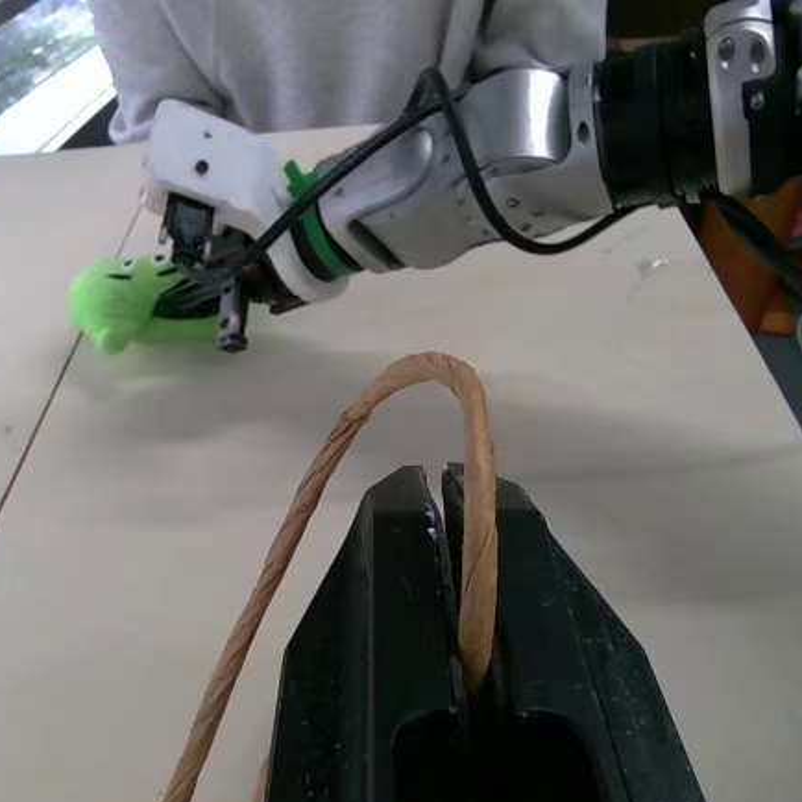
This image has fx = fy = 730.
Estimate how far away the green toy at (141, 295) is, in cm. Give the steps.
Real size ≈ 4.6 cm
Endpoints: (137, 256), (146, 343)
Apparent size = sqrt((146 - 137)^2 + (343 - 256)^2) = 87 px
Depth = focal length * real size / apparent size = 730 * 4.6 / 87 = 38.6 cm
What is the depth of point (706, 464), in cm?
33.2
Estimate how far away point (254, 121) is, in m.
0.76
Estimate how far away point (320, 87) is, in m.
0.72
